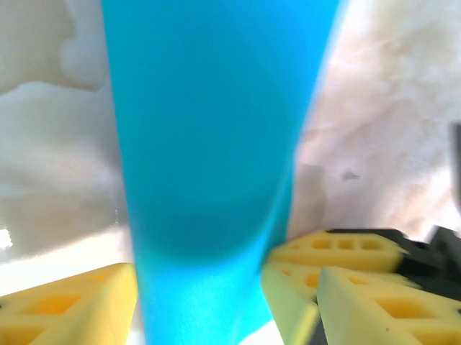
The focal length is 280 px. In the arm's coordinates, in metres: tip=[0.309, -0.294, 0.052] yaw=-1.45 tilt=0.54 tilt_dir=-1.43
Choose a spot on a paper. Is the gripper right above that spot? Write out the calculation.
Paper: pixel (209, 144)
Spot straight below the gripper: (187, 226)
Offset right in the picture ≈ 0.011 m
Offset up in the picture ≈ 0.035 m
Picture right, in the arm's axes = (cos(yaw), sin(yaw)) = (cos(-1.45), sin(-1.45)) = (0.121, -0.993)
Picture up, in the arm's axes = (-sin(yaw), cos(yaw)) = (0.993, 0.121)
Move = offset right · picture right + offset up · picture up = 0.011 · (0.121, -0.993) + 0.035 · (0.993, 0.121) = (0.036, -0.007) m
Goal = tip + move = (0.309, -0.294) + (0.036, -0.007) = (0.345, -0.301) m
Length of the move = √(0.036² + (-0.007)²) = 0.037 m
Lined up (within 0.02 m)? 0.037 ≥ 0.02, so no
